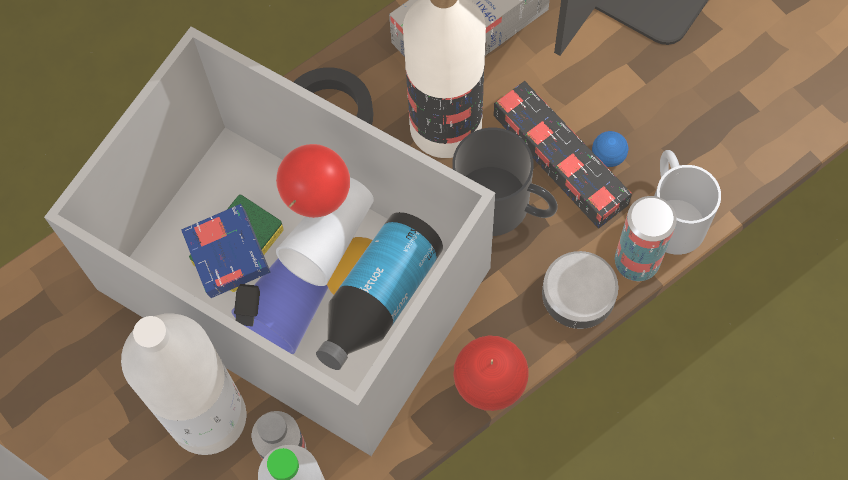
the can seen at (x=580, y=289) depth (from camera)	1.54 meters
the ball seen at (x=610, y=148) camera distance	1.60 meters
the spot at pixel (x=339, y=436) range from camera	1.51 meters
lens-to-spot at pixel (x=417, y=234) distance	1.43 meters
